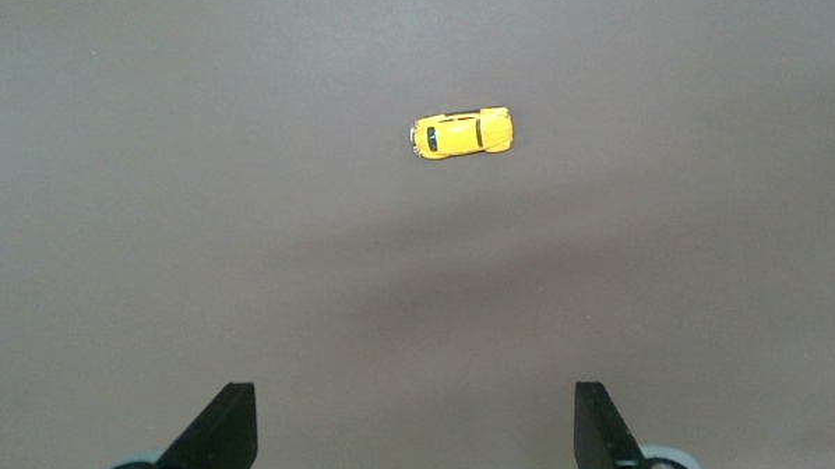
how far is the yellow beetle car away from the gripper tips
About 16.6 inches.
